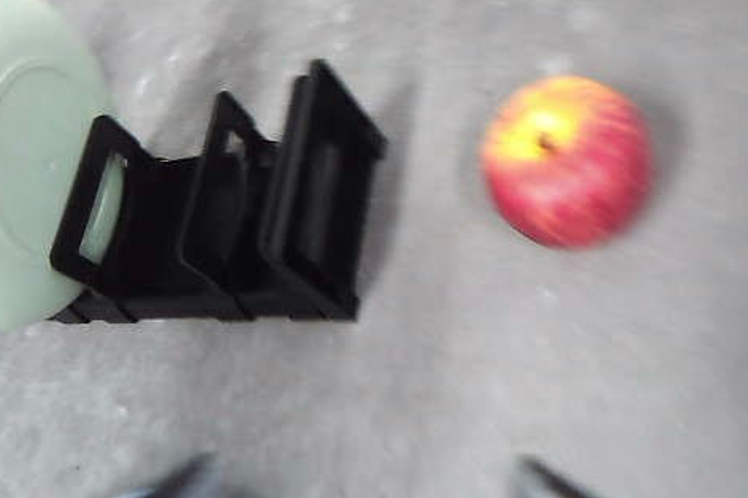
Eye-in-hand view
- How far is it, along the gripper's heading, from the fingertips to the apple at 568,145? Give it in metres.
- 0.194 m
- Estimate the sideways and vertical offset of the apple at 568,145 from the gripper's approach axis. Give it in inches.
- right 3.3 in, up 1.5 in
